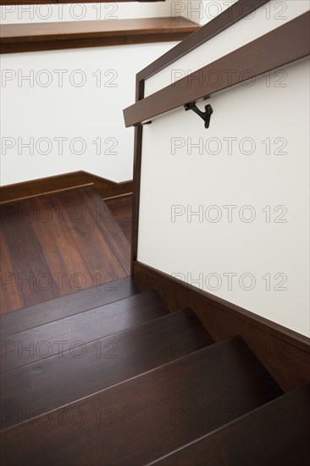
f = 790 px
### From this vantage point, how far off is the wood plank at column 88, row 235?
~4.932 meters.

